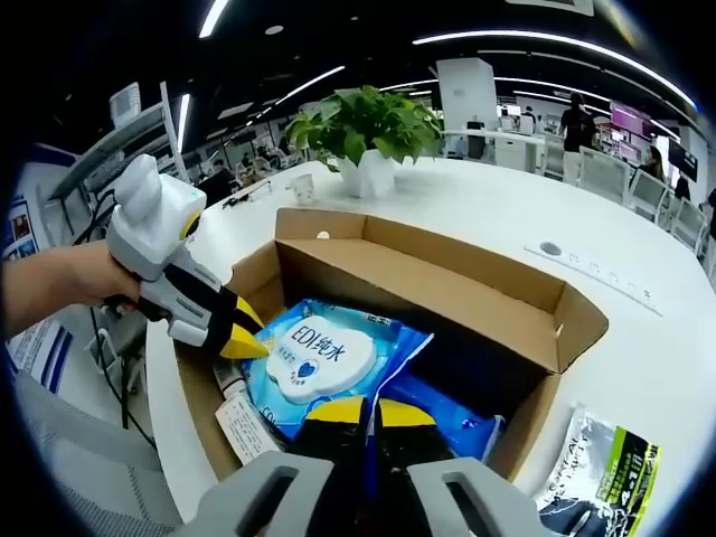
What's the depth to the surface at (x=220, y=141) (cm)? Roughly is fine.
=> Around 426 centimeters.
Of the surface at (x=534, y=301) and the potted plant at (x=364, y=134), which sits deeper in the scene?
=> The potted plant at (x=364, y=134).
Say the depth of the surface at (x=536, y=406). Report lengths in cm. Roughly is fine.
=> Around 8 centimeters.
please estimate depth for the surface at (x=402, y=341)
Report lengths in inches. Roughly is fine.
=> Around 6 inches.
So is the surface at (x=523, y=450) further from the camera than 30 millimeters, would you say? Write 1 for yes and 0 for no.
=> 1
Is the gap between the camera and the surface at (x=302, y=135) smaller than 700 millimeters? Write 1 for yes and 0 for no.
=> 1
